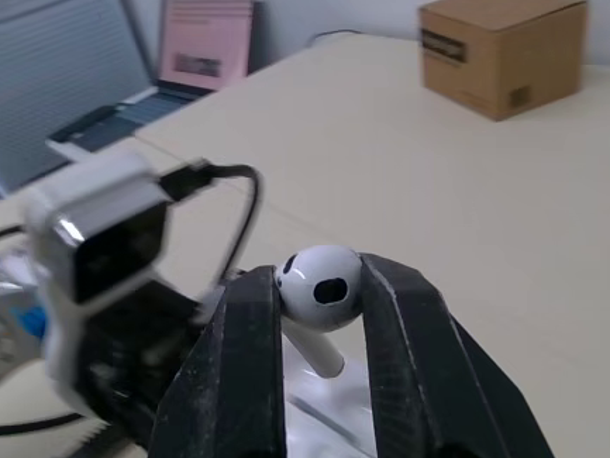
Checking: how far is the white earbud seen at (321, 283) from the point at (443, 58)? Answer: ~55.1 cm
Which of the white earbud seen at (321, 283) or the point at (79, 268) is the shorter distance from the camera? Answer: The white earbud seen at (321, 283)
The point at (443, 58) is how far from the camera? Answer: ~59.2 cm
